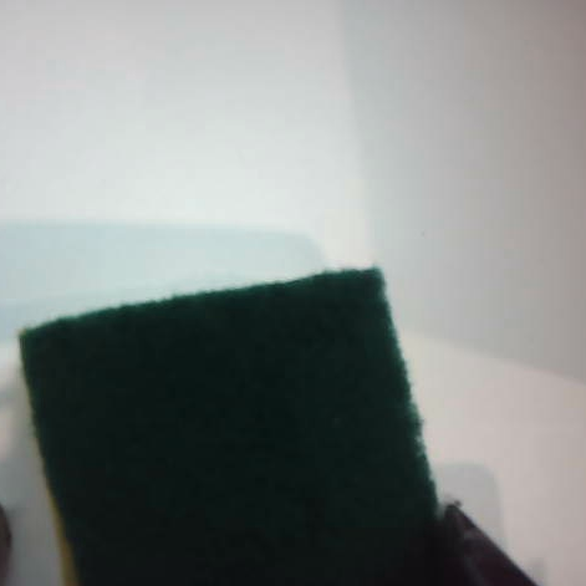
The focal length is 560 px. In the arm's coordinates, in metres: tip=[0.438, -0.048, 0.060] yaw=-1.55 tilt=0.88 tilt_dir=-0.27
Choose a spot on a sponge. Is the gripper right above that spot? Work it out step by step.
Sponge: pixel (229, 436)
Going straight down, the gripper lands at: (220, 526)
Gap right in the picture ≈ -0.001 m
Gap up in the picture ≈ 0.014 m
Picture right, in the arm's axes = (cos(yaw), sin(yaw)) = (cos(-1.55), sin(-1.55)) = (0.021, -1.000)
Picture up, in the arm's axes = (-sin(yaw), cos(yaw)) = (1.000, 0.021)
Move = gap right × picture right + gap up × picture up = -0.001 × (0.021, -1.000) + 0.014 × (1.000, 0.021) = (0.014, 0.001) m
New position = tip + move = (0.438, -0.048) + (0.014, 0.001) = (0.452, -0.047) m
Length of the move = √(0.014² + 0.001²) = 0.014 m
Lined up (within 0.02 m)? 0.014 < 0.02, so yes
